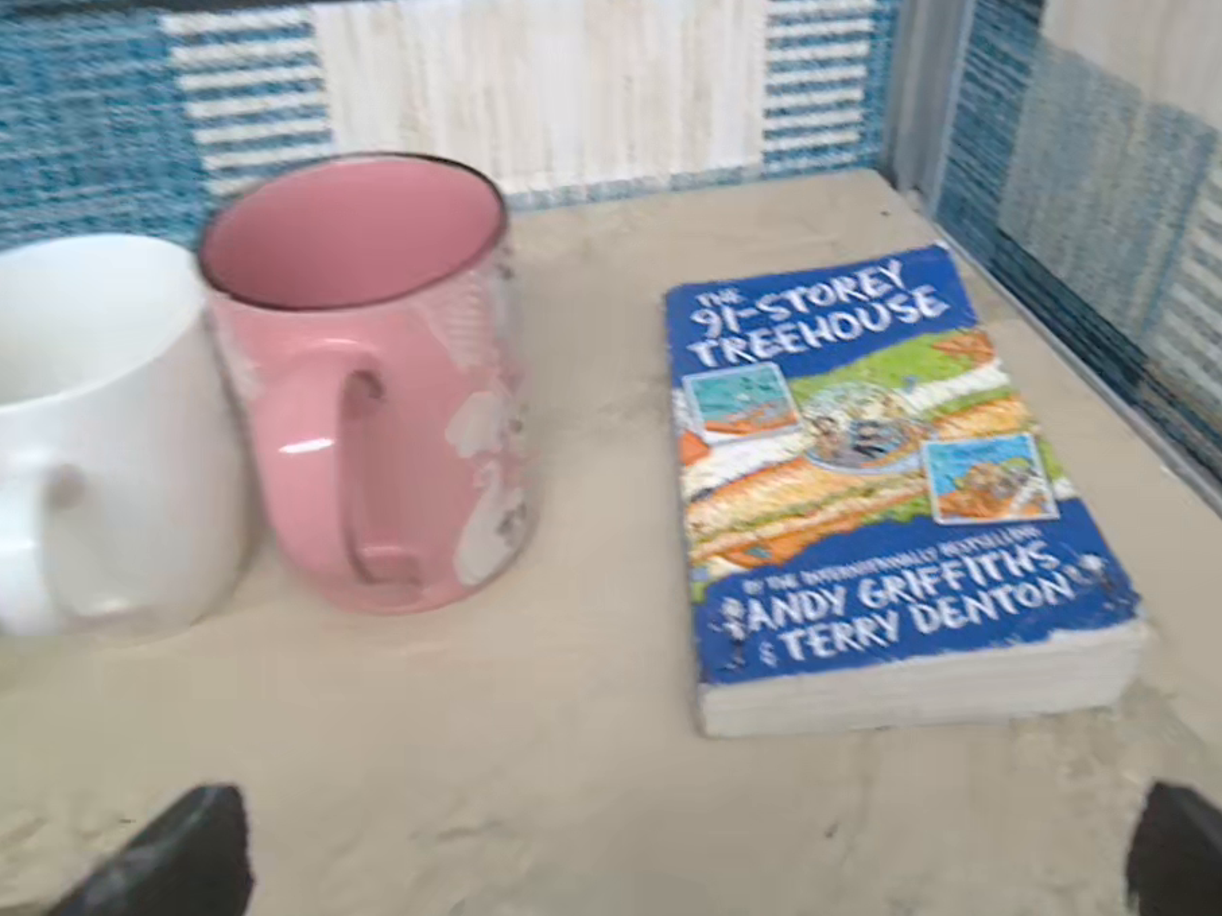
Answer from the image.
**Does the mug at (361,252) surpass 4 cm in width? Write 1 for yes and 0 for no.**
1

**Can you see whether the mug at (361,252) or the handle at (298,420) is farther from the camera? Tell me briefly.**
That's the mug.

